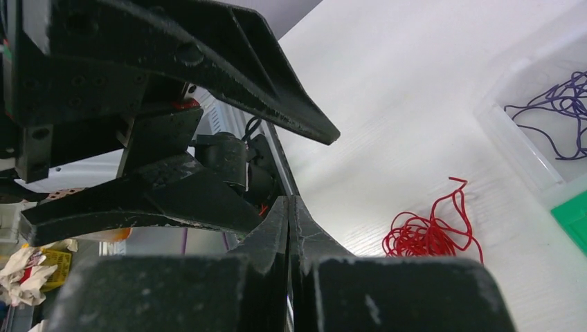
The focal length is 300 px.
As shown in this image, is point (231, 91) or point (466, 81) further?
point (466, 81)

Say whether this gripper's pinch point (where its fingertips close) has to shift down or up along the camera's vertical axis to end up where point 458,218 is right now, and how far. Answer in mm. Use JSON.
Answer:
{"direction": "down", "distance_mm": 40}

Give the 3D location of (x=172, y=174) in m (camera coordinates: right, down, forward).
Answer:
(-0.075, 0.005, 0.188)

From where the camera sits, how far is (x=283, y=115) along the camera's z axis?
0.133 m

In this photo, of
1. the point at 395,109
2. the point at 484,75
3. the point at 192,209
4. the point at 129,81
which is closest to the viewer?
the point at 129,81

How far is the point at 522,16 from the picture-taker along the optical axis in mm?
349

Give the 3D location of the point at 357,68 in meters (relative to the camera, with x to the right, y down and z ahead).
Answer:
(0.102, -0.154, 0.466)

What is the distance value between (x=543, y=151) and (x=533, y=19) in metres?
0.162

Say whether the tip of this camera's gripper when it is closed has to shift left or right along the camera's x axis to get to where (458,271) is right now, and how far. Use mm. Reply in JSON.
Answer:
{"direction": "right", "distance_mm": 20}

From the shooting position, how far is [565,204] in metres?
0.249

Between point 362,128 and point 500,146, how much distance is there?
6.65 inches

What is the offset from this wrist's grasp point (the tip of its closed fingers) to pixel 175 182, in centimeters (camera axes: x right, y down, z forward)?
(-7.0, -0.7, 3.5)

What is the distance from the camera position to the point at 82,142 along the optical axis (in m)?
0.156

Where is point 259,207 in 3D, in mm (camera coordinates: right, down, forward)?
(-52, 63, 473)

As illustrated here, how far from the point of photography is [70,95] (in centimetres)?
11.5

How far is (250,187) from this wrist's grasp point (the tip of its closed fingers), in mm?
294

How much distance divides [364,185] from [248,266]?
1.251ft

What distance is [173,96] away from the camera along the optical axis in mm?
177

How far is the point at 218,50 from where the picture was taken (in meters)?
0.131

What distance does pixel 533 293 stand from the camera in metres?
0.276

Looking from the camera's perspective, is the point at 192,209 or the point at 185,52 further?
the point at 192,209

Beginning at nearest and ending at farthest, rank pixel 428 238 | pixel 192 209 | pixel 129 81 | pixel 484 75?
pixel 129 81 < pixel 192 209 < pixel 428 238 < pixel 484 75

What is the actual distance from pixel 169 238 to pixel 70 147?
0.507 m

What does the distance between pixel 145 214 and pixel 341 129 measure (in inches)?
13.29

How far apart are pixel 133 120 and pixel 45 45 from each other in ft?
0.232

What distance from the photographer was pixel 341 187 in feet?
1.388

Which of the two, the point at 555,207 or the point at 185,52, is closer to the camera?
the point at 185,52
